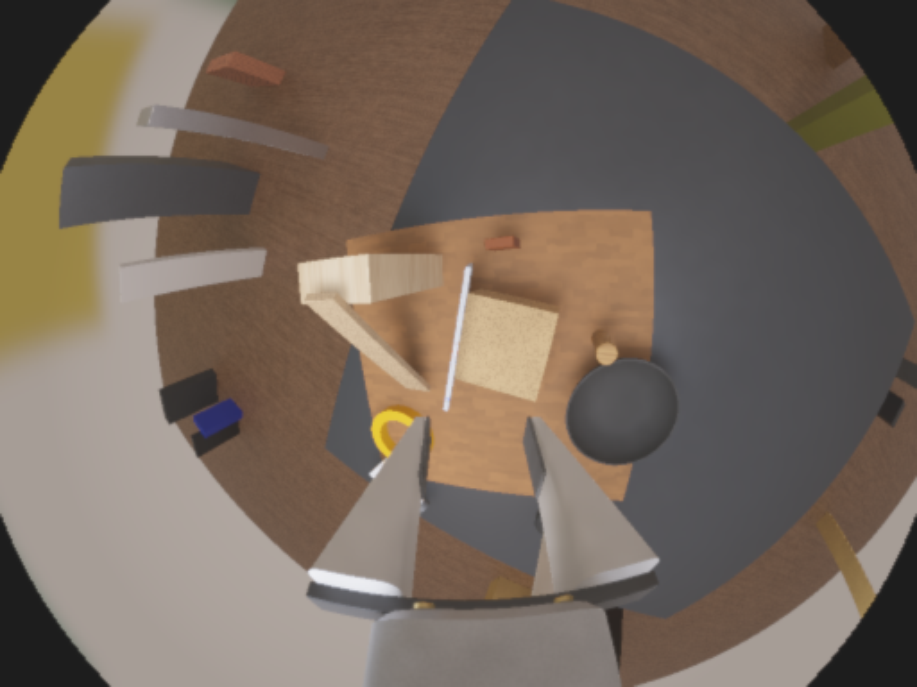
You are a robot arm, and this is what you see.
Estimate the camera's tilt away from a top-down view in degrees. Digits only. 25
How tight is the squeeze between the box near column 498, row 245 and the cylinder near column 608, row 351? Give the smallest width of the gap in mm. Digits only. 142
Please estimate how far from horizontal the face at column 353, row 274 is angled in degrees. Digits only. 0
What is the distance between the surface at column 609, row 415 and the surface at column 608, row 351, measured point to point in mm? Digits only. 134
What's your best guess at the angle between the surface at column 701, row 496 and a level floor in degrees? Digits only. 0
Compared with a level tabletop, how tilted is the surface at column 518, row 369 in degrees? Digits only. 0
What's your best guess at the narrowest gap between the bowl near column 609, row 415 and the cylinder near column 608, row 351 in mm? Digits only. 7
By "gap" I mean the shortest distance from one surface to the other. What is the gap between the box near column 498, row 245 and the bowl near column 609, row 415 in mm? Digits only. 170
